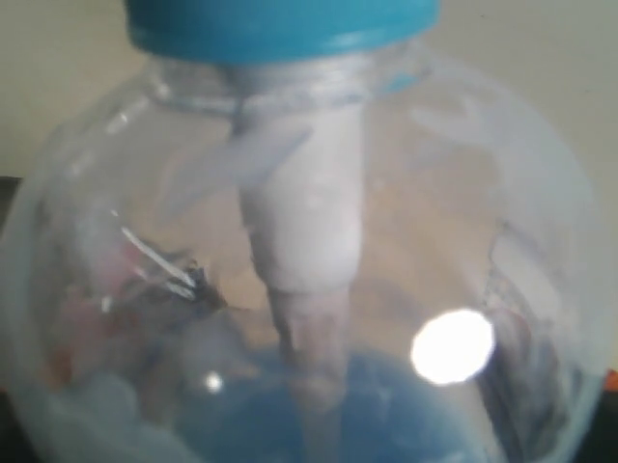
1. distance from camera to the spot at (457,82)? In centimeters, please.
Approx. 36 centimeters
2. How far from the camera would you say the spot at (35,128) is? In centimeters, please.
Approx. 35 centimeters
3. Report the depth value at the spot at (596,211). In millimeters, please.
Approx. 343 millimeters
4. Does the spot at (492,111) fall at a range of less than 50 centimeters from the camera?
Yes
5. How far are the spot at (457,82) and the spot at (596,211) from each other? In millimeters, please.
Approx. 136 millimeters
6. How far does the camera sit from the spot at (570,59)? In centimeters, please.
Approx. 32 centimeters
